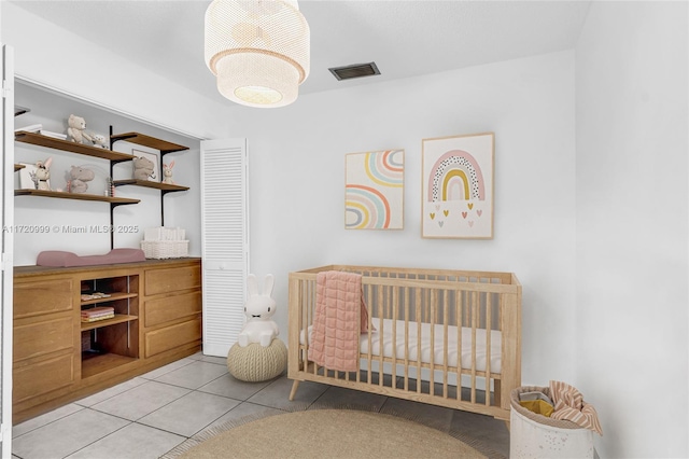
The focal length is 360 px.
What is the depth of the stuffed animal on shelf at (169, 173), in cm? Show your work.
Endpoints: (172, 160), (171, 184)
Actual size ≈ 24.7 cm
Size in the image = √((172 - 171)² + (184 - 160)²) = 24 px
Depth = focal length · actual size / size in the image = 360 · 24.7 / 24 = 370.5 cm
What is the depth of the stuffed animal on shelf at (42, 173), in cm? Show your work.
Endpoints: (49, 157), (47, 189)
Actual size ≈ 24.0 cm
Size in the image = √((49 - 47)² + (189 - 157)²) = 32 px
Depth = focal length · actual size / size in the image = 360 · 24.0 / 32 = 270.0 cm
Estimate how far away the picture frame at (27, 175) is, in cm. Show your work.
Endpoints: (27, 163), (27, 189)
Actual size ≈ 18.3 cm
Size in the image = 189 - 163 = 26 px
Depth = focal length · actual size / size in the image = 360 · 18.3 / 26 = 253.4 cm
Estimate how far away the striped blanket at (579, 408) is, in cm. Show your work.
Endpoints: (550, 381), (601, 435)
Actual size ≈ 32.3 cm
Size in the image = √((601 - 550)² + (435 - 381)²) = 74 px
Depth = focal length · actual size / size in the image = 360 · 32.3 / 74 = 157.1 cm
